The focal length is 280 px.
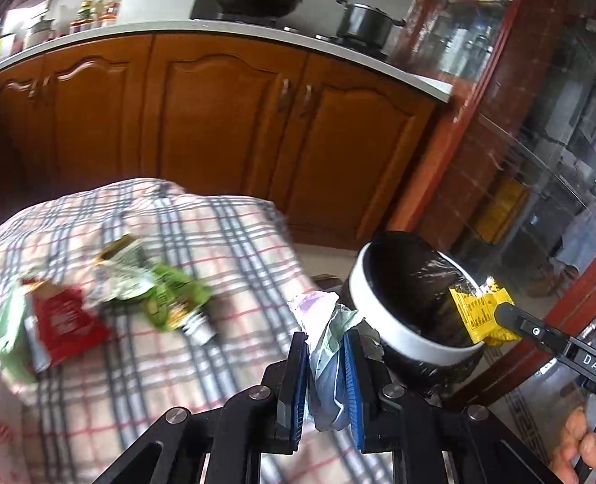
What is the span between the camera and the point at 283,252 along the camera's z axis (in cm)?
33.8

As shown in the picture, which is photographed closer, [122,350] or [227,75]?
[122,350]

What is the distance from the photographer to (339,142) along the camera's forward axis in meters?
0.863

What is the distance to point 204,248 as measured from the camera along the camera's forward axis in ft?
1.040

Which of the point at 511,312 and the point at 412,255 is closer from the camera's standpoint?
the point at 511,312

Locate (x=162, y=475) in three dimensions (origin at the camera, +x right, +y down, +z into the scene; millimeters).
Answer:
(-34, 53, 42)

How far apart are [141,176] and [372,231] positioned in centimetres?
91.6

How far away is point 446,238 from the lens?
2.689 ft

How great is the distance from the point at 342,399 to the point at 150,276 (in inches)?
8.12

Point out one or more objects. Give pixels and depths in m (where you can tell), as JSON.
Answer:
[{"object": "yellow wrapper", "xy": [483, 315], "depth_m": 0.167}, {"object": "crumpled pale wrapper", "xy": [321, 320], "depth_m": 0.119}, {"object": "red packet", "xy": [67, 325]}, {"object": "pot", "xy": [366, 20]}, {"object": "cloth-covered table", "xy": [151, 365], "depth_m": 0.193}, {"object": "green carton", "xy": [8, 334]}]

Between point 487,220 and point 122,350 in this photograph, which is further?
point 487,220

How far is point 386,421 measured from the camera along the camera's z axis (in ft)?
0.207

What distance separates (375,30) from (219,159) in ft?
2.456

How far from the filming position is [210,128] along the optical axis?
776 millimetres

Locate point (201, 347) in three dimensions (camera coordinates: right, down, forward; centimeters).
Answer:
(-8.7, 9.0, 22.0)

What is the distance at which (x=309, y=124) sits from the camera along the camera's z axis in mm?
814

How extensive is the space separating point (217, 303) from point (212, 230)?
0.388ft

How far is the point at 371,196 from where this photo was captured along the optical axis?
1014 mm
